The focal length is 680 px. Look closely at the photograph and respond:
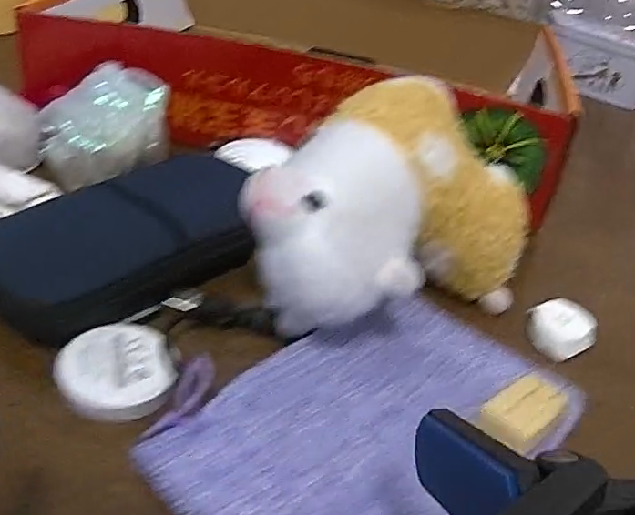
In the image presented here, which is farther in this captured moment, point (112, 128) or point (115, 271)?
point (112, 128)

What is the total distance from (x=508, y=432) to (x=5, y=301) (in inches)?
7.15

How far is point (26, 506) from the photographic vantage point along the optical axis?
17.8 centimetres

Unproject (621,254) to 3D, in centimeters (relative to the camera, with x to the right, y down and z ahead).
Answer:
(17.4, -0.2, 35.8)

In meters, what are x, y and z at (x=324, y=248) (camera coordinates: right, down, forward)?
(0.002, -0.003, 0.221)

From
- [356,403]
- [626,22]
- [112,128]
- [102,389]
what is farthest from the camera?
[626,22]

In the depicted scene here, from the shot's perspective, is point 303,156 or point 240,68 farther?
point 240,68

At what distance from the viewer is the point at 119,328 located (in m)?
0.234

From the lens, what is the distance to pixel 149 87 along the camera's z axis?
1.034ft

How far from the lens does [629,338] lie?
29.4cm

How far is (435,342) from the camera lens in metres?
0.264

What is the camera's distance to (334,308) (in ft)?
0.736

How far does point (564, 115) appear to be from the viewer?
320 mm

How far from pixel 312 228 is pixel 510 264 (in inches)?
4.18

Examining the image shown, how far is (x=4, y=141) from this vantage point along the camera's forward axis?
31.3 centimetres

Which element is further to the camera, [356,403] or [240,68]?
[240,68]

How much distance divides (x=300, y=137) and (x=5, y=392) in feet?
0.689

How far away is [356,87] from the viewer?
335mm

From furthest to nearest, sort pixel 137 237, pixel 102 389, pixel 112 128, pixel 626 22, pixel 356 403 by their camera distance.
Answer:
pixel 626 22
pixel 112 128
pixel 137 237
pixel 356 403
pixel 102 389

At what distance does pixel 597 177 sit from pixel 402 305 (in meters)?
0.240

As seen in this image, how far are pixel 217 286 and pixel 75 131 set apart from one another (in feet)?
0.343

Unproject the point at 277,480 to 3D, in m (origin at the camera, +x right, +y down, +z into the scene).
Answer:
(-0.011, 0.066, 0.193)

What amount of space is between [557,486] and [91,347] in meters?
0.179
